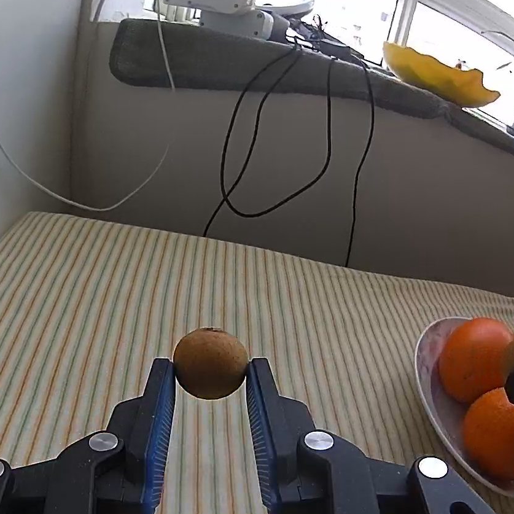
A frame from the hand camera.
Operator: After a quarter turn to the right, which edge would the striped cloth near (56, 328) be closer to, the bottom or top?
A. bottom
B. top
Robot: B
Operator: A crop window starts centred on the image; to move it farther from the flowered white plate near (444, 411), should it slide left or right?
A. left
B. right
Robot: A
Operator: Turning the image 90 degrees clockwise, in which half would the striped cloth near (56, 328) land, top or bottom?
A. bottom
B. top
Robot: B
